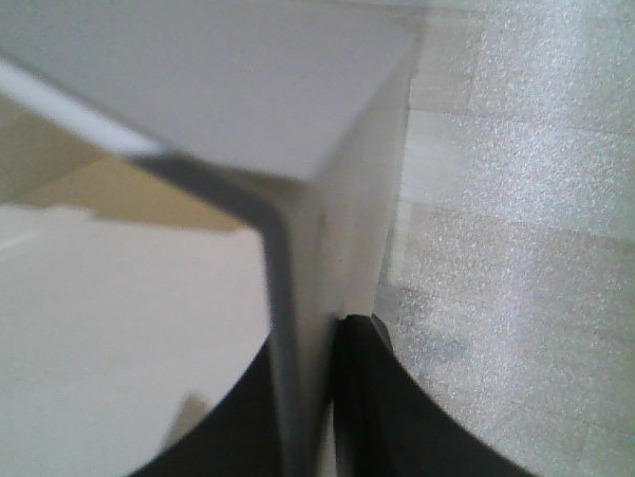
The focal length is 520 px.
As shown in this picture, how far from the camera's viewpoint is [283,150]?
0.230 feet

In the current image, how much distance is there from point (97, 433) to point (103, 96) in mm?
233

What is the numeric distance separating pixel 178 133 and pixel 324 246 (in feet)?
0.095

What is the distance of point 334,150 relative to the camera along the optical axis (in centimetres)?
7.6

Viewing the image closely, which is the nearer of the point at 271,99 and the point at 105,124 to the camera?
the point at 105,124

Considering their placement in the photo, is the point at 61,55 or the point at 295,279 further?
the point at 61,55

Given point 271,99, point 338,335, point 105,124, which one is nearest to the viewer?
point 105,124

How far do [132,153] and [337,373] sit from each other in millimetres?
51

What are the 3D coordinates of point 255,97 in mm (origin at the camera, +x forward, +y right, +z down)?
(87, -10, -23)

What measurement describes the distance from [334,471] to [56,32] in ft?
0.353

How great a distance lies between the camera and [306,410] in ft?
0.257

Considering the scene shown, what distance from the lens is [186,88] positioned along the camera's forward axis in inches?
3.34

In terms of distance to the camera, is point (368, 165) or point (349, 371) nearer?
point (349, 371)

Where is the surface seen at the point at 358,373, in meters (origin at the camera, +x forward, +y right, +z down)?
(0.091, 0.007, 0.023)

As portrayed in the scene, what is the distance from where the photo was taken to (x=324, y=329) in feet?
0.354

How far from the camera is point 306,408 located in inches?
3.12

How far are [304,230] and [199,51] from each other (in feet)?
0.202

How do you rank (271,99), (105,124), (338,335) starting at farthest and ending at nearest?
(338,335) > (271,99) > (105,124)

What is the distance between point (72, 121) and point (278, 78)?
40mm

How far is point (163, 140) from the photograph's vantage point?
6.4 cm

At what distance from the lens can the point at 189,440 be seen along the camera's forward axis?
0.070m

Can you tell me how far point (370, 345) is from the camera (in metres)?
0.100

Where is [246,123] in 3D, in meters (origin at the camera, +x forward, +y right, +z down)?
(0.076, -0.010, -0.017)
